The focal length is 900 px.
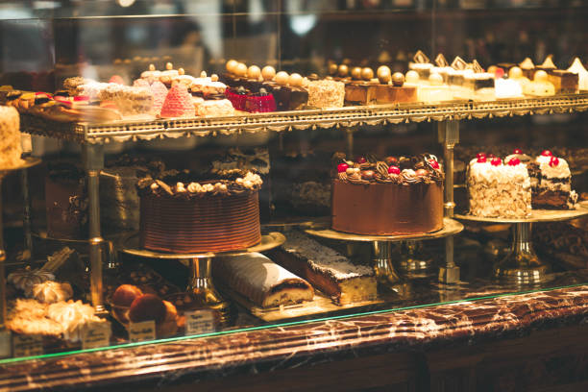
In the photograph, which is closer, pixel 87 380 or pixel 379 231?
pixel 87 380

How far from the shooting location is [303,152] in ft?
15.1

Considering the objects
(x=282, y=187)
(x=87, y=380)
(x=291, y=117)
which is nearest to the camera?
(x=87, y=380)

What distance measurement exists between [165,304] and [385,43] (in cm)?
228

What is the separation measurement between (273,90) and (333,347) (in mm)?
1069

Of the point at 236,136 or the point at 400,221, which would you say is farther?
the point at 236,136

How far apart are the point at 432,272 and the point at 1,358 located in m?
2.01

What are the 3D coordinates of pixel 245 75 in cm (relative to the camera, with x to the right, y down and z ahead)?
(-22, -55, 411)

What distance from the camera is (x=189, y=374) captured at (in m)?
3.14

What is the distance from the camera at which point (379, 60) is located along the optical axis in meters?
4.93

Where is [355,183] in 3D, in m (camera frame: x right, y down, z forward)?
(0.25, -0.05, 3.69)

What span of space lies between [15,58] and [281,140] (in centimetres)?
145

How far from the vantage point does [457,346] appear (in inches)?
139

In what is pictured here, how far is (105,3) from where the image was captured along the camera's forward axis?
13.2 ft

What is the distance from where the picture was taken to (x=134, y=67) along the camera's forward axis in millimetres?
4117

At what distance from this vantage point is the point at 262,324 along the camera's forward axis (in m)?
3.40

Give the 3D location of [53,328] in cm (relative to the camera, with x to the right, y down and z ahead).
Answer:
(-85, 47, 318)

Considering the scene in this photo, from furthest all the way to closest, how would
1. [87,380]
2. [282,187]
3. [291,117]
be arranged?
[282,187] > [291,117] > [87,380]

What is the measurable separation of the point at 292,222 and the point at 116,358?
55.2 inches

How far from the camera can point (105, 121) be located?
3184mm

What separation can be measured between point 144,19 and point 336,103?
104cm

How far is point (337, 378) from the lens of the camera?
342 centimetres

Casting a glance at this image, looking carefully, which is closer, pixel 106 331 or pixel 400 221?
pixel 106 331
